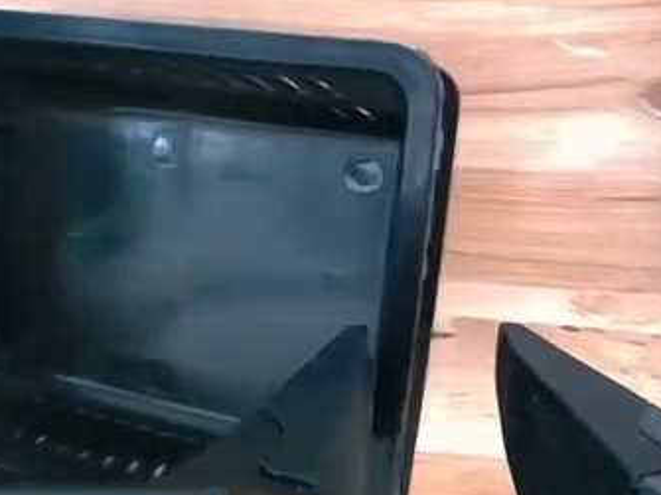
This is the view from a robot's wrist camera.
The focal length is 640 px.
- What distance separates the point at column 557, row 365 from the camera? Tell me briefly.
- Approximately 9 centimeters.
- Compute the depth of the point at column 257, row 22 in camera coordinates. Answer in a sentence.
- Its depth is about 18 centimeters.
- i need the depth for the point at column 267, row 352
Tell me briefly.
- 19 centimeters or so.
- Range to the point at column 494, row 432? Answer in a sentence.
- I'd say 20 centimeters.
